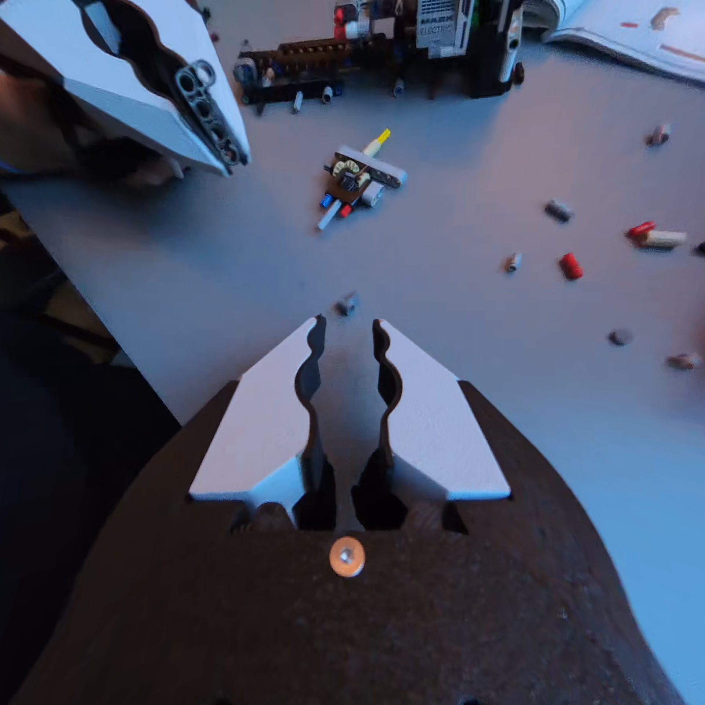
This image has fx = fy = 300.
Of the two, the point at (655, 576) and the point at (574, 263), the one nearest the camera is the point at (655, 576).
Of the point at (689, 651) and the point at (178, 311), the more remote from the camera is the point at (178, 311).
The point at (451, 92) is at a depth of 22.0 cm.
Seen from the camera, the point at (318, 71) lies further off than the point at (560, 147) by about 4.4 cm.
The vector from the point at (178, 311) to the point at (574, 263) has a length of 23.9 cm.
